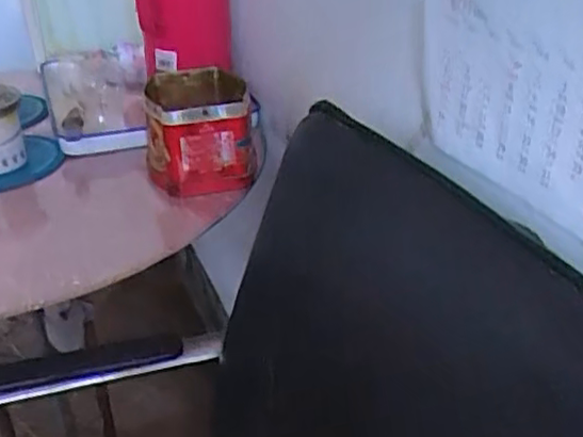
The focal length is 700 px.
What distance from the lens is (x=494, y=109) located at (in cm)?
50.5

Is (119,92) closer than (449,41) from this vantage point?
No

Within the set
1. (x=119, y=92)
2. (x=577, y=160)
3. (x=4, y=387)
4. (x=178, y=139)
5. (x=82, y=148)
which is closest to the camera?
(x=577, y=160)

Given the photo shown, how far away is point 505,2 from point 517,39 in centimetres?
2.6

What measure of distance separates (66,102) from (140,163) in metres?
0.26

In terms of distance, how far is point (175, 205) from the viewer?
31.80 inches

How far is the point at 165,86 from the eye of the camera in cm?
87.2

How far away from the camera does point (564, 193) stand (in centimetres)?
44.9

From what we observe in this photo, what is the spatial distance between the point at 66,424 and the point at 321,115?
794mm

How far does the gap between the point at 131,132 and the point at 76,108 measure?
22.9 cm

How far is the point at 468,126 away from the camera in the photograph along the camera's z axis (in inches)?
21.04

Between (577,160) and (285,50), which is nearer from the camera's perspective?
(577,160)

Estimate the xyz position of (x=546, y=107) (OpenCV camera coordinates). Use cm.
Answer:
(16.5, -7.2, 45.5)

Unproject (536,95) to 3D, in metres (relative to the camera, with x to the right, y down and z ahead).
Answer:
(0.161, -0.081, 0.460)

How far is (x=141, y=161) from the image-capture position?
3.014 feet

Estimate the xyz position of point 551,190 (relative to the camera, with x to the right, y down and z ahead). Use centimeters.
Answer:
(17.2, -1.9, 46.4)

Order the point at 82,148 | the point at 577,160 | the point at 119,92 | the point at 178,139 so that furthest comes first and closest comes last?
the point at 119,92 > the point at 82,148 > the point at 178,139 > the point at 577,160

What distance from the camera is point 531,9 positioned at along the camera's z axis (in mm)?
445

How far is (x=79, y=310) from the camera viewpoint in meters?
1.01

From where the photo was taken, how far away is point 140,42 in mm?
1147

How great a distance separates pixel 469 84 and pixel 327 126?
11.6 cm

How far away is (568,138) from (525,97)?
0.05 meters

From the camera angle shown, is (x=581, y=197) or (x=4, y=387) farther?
(x=4, y=387)
